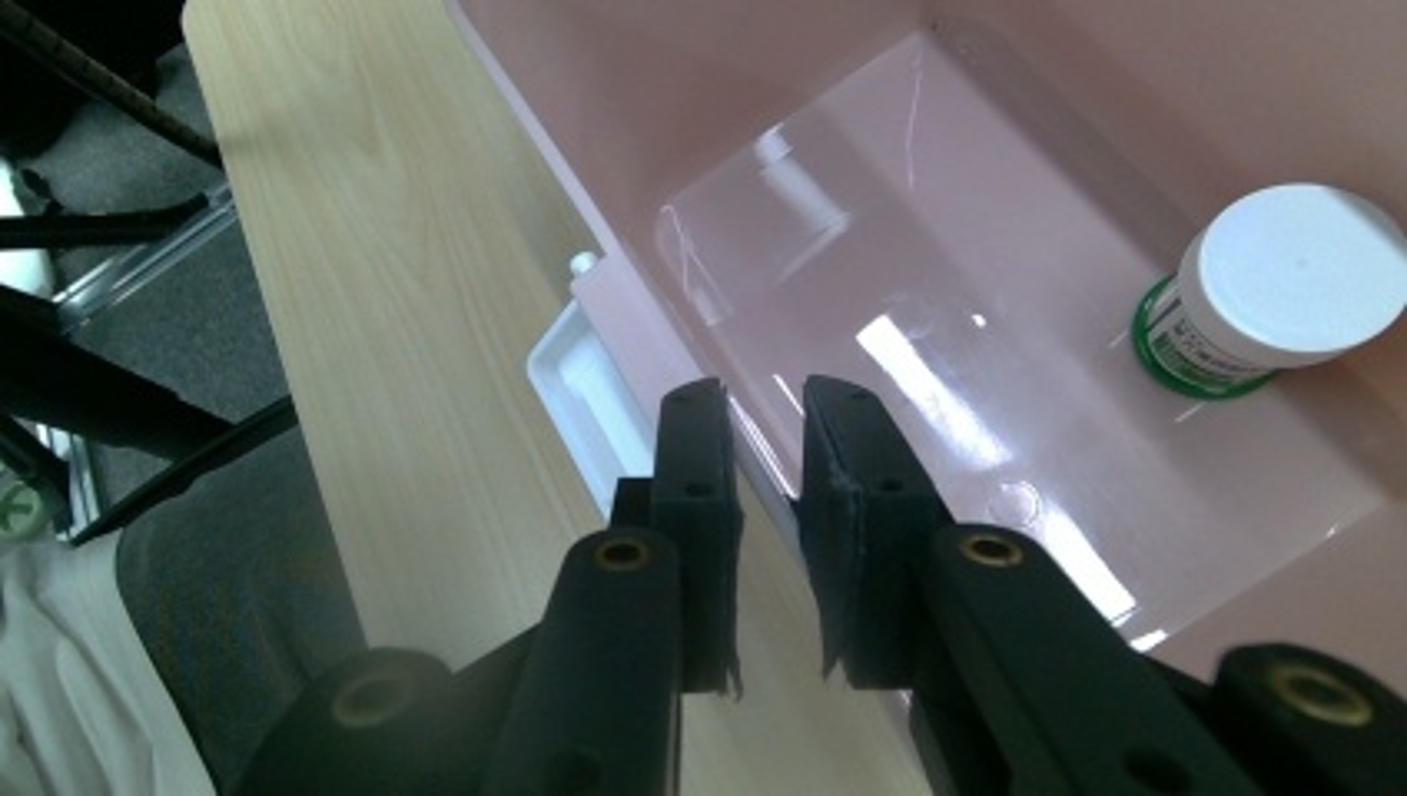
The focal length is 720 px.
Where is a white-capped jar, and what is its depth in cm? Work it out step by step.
Position in the image: (1275, 283)
Opposite edges: (1235, 199), (1296, 367)
Size in pixels = sqrt((1296 - 1235)^2 + (367 - 199)^2) = 179 px
Physical size: about 4.1 cm
Distance from the camera = focal length * physical size / size in pixels = 720 * 4.1 / 179 = 16.5 cm
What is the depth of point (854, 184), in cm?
25.0
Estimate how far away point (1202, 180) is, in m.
0.21
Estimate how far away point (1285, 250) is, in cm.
16.2
